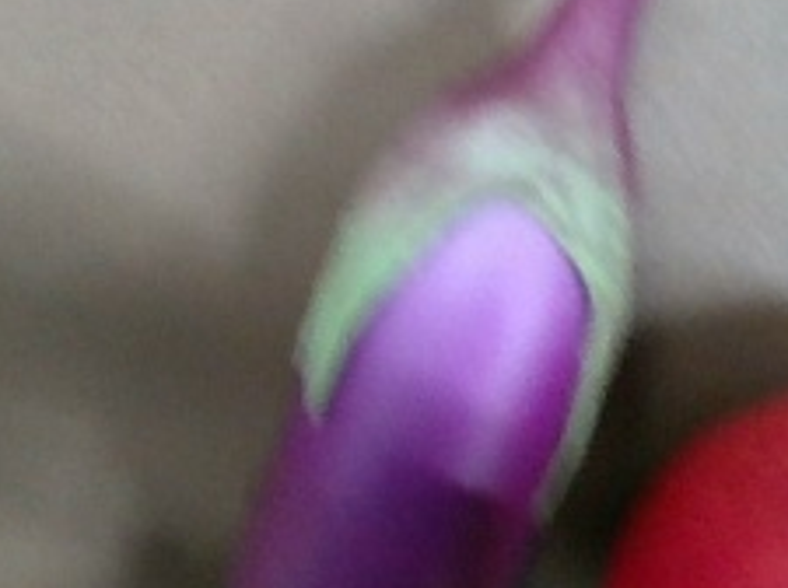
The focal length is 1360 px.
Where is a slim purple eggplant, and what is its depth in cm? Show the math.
Position in the image: (471, 306)
Opposite edges: (277, 454), (526, 557)
Size in pixels = √((526 − 277)² + (557 − 454)²) = 269 px
Real size ≈ 3.1 cm
Depth = focal length × real size / size in pixels = 1360 × 3.1 / 269 = 15.7 cm
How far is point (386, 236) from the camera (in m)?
0.153
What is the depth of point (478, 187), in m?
0.150
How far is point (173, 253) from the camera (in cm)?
18.7
